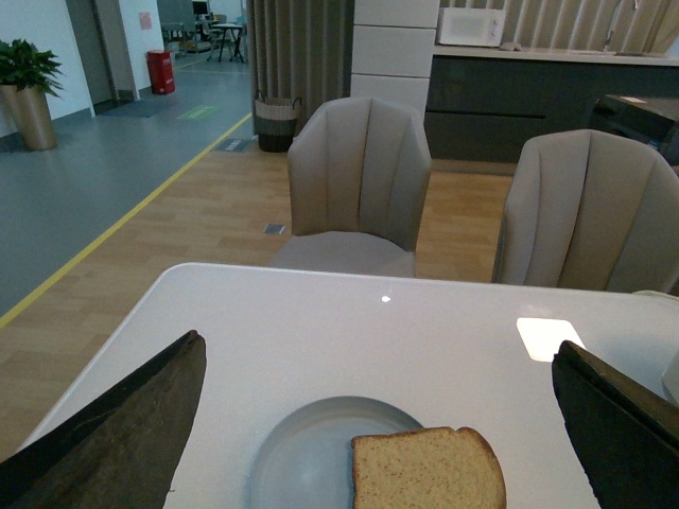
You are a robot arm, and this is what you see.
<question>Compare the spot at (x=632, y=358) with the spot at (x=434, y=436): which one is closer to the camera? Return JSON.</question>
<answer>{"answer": "spot at (x=434, y=436)"}</answer>
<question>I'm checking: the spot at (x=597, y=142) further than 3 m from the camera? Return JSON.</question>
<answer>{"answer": false}</answer>
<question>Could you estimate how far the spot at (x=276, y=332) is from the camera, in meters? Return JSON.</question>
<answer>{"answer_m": 0.644}</answer>
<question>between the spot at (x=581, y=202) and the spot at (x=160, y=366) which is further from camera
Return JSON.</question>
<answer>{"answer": "spot at (x=581, y=202)"}</answer>
